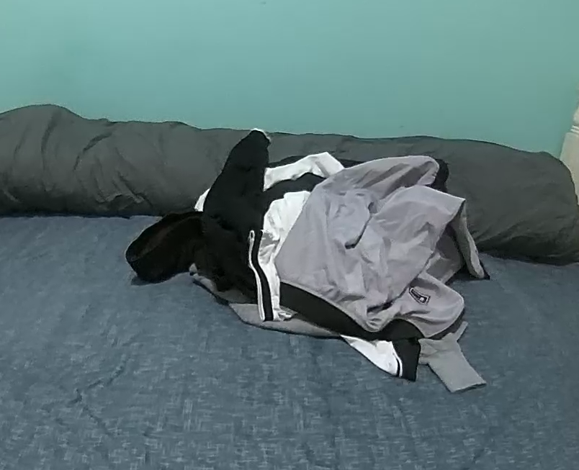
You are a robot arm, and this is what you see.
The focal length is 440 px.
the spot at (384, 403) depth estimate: 57.3 cm
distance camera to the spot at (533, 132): 132.4 cm
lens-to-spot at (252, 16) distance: 117.5 cm
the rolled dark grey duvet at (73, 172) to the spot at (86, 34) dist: 51.4 cm
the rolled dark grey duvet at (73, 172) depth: 95.1 cm
